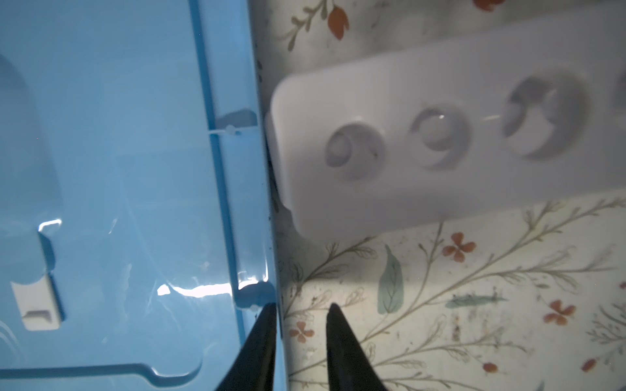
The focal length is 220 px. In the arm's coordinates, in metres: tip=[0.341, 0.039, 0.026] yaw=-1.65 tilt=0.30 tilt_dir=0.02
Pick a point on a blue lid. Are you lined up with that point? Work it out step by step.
Blue lid: at (135, 194)
Spot straight below the gripper: (300, 291)
Offset right in the image ≈ -0.073 m
Offset up in the image ≈ 0.048 m
Image right, in the arm's axes = (cos(yaw), sin(yaw)) = (cos(-1.65), sin(-1.65)) = (-0.079, -0.997)
Image up, in the arm's axes = (-sin(yaw), cos(yaw)) = (0.997, -0.079)
Move = offset right × image right + offset up × image up = -0.073 × (-0.079, -0.997) + 0.048 × (0.997, -0.079) = (0.054, 0.069) m
Target = tip + move = (0.341, 0.039) + (0.054, 0.069) = (0.395, 0.108) m
Distance to move = √(0.054² + 0.069²) = 0.088 m
Lined up (within 0.02 m)? 0.088 ≥ 0.02, so no
